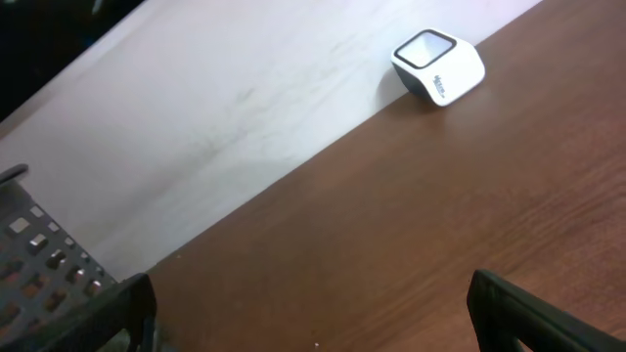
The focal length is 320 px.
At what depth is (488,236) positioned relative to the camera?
27.8cm

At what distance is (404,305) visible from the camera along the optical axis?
0.28 meters

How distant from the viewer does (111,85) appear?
548 millimetres

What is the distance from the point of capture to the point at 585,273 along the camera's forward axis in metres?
0.21

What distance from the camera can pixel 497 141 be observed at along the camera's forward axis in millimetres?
362

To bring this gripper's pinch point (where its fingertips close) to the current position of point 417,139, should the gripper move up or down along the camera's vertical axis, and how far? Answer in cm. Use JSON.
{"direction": "up", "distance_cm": 8.9}

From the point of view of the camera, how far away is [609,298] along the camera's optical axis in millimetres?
196

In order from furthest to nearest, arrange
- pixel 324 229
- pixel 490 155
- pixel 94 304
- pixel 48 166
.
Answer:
pixel 48 166 > pixel 324 229 > pixel 490 155 > pixel 94 304

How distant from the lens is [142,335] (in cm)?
8.8

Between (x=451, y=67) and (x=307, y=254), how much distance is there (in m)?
0.34

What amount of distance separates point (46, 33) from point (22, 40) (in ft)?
0.13

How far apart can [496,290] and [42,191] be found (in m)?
0.78

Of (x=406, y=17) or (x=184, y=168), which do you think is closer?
(x=406, y=17)

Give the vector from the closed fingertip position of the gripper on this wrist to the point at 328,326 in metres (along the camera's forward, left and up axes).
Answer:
(0.209, -0.014, -0.109)

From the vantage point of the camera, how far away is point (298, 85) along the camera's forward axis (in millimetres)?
585

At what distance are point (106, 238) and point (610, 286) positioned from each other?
0.79 m

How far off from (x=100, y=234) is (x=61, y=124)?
0.23m

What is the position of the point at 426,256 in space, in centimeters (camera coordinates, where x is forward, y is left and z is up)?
(29.9, -10.7, -7.5)

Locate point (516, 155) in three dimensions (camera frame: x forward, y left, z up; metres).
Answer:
(0.328, -0.211, 0.022)

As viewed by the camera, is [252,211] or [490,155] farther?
[252,211]

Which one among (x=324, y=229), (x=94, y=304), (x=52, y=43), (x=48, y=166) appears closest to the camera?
(x=94, y=304)

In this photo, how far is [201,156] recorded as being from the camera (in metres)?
0.62

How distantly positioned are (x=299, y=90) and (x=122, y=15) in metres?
0.31

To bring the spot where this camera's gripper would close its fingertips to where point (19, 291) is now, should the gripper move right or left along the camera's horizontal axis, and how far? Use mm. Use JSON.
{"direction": "left", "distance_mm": 254}

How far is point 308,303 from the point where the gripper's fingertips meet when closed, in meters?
0.27

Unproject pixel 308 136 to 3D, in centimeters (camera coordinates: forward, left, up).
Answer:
(62.7, 1.1, 8.0)

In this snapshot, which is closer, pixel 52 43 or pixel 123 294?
pixel 123 294
